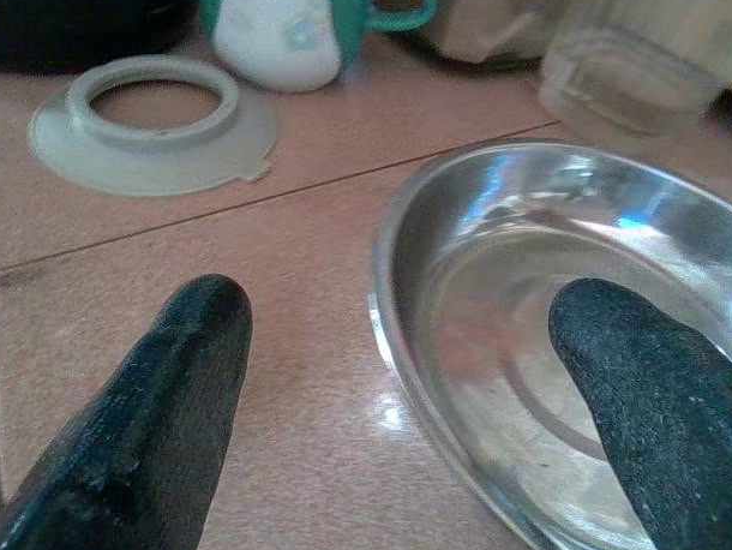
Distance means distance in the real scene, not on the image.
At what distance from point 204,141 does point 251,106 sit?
36mm

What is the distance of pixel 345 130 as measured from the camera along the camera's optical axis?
238mm

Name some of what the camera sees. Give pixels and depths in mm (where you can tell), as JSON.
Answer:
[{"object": "green rabbit mug", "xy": [287, 34], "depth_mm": 211}, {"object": "pale plastic ring", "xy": [150, 121]}]

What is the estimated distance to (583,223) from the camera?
210 mm

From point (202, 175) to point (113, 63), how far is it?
7.9 cm

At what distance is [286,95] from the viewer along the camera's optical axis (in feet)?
0.806

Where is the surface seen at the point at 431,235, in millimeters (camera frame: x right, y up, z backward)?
(25, 15, -185)

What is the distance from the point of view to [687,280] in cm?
19.9

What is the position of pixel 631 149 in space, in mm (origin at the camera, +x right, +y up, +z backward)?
(144, 68, -257)

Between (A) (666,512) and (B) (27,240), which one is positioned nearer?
(A) (666,512)

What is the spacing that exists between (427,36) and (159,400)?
267mm

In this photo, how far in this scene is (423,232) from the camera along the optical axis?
181 millimetres

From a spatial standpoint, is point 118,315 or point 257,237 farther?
point 257,237

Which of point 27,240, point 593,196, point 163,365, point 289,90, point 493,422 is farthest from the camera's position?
point 289,90

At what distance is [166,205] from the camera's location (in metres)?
0.187

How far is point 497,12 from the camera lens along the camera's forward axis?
0.249 m

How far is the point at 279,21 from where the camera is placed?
20.6 cm

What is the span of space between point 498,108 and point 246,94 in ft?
0.461
